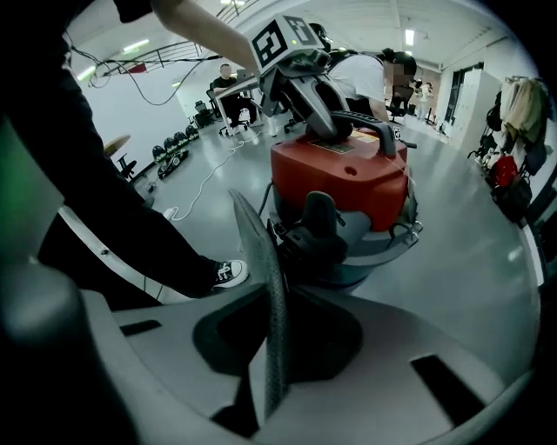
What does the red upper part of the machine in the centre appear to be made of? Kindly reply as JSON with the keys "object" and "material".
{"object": "red upper part of the machine", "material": "plastic"}
Say whether the grey drum at pixel x=383, y=253 sits closer to the lens than the black fitting at pixel x=318, y=222 does.
No
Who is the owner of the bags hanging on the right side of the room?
The photo does not show who owns the bags.
what is distance between the black fitting at pixel x=318, y=222 and the point at x=314, y=147
Answer in millimeters. Reply in plain English.
As the crow flies, the black fitting at pixel x=318, y=222 to the point at x=314, y=147 is 107 millimeters.
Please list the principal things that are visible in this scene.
In view are a red-topped machine with a carrying handle, a device bearing a black-and-white marker, a white cable, several people, a desk, and hanging clothes and bags.
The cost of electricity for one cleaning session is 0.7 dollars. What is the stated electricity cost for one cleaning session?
0.7 dollars
